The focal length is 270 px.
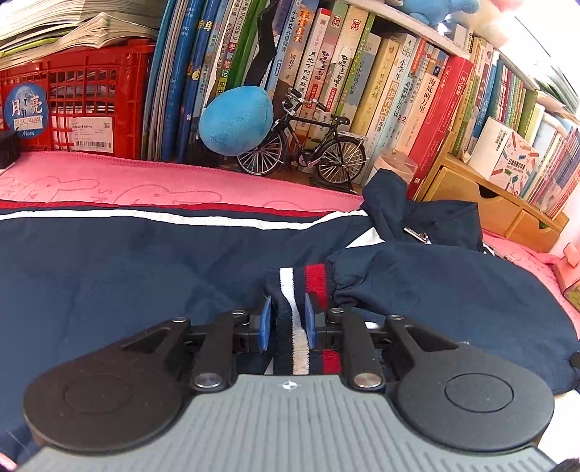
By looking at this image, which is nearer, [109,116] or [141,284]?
[141,284]

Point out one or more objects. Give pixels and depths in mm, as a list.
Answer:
- red crate (83,98): 197 mm
- model bicycle (305,149): 315 mm
- blue plush ball (236,120): 229 mm
- pink towel (109,182): 218 mm
- navy jacket (109,269): 143 mm

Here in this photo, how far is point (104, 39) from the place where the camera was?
0.395 ft

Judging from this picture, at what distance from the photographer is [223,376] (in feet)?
0.198

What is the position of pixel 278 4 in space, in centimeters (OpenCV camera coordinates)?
(-1.1, -23.8, 20.4)

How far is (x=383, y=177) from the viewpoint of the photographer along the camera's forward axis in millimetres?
271

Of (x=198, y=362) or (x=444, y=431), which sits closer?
(x=444, y=431)

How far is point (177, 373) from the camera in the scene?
64 mm

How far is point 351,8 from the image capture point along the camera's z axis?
21.8cm

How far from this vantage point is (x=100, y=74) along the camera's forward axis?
0.187 meters

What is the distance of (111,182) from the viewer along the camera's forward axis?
0.219 m

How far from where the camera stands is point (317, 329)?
9.6 centimetres

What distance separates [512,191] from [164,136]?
53.0 cm

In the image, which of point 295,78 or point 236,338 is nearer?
point 236,338

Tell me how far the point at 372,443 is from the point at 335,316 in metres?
0.064

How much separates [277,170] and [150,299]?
22.1 centimetres

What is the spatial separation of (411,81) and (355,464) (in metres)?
0.369

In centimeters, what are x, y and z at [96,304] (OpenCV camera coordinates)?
(-11.2, 4.0, 12.4)
